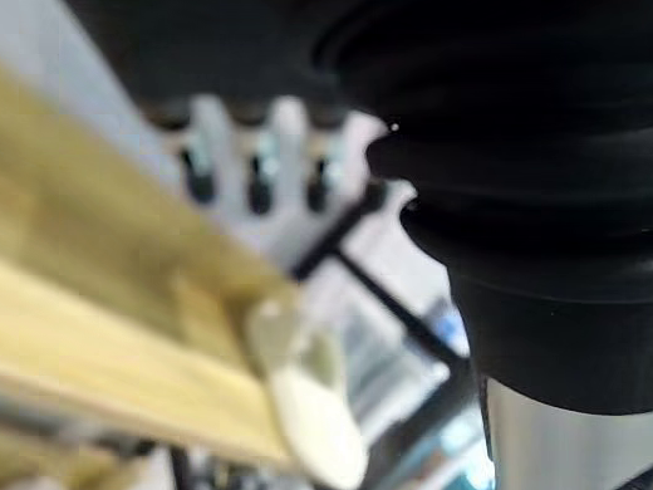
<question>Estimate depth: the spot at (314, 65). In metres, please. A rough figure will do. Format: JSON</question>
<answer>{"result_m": 0.08}</answer>
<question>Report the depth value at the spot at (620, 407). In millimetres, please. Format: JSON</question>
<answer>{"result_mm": 78}</answer>
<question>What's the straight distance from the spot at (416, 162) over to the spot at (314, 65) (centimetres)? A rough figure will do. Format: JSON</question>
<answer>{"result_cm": 3}</answer>
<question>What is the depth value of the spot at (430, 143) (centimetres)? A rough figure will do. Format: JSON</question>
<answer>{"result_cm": 7}</answer>
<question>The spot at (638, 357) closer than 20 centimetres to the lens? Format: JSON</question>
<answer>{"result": true}</answer>
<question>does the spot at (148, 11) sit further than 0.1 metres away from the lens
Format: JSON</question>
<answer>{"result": false}</answer>
